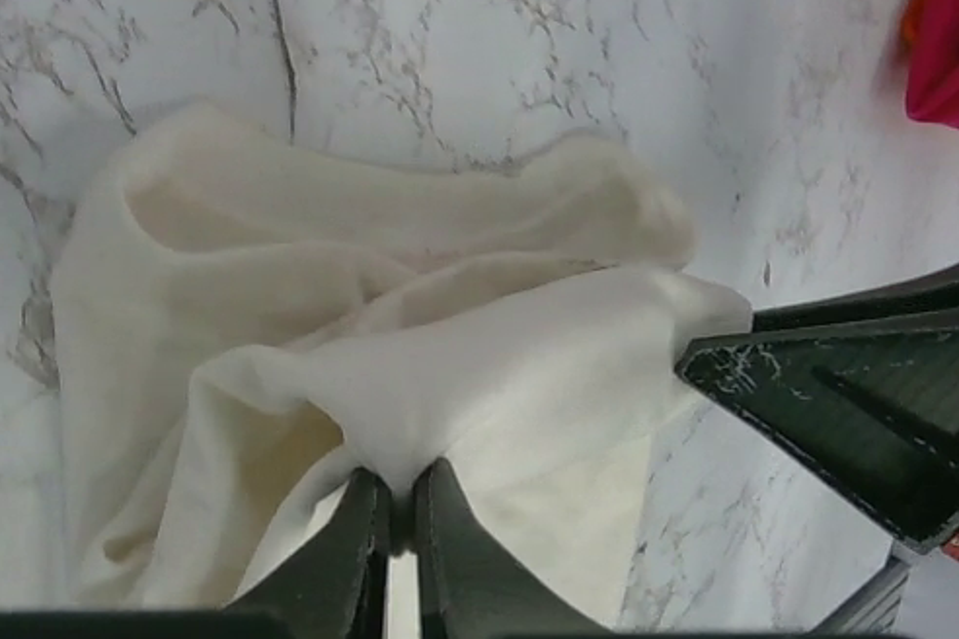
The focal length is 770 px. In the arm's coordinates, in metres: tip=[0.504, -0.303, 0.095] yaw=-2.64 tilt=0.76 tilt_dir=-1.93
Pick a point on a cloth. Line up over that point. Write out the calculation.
Cloth: pixel (281, 318)
Where the gripper would land: (312, 401)
Offset right in the picture ≈ 0.011 m, ignoring height (the point only appears left of the landing spot because of the viewpoint)
Offset up in the picture ≈ 0.009 m
Picture right, in the arm's axes = (cos(yaw), sin(yaw)) = (cos(-2.64), sin(-2.64)) = (-0.877, -0.481)
Picture up, in the arm's axes = (-sin(yaw), cos(yaw)) = (0.481, -0.877)
Move = offset right × picture right + offset up × picture up = 0.011 × (-0.877, -0.481) + 0.009 × (0.481, -0.877) = (-0.005, -0.013) m
New position = tip + move = (0.504, -0.303) + (-0.005, -0.013) = (0.499, -0.316) m
Distance to move = √((-0.005)² + (-0.013)²) = 0.014 m
Lined up to begin with (within 0.02 m)? 0.014 < 0.02, so yes
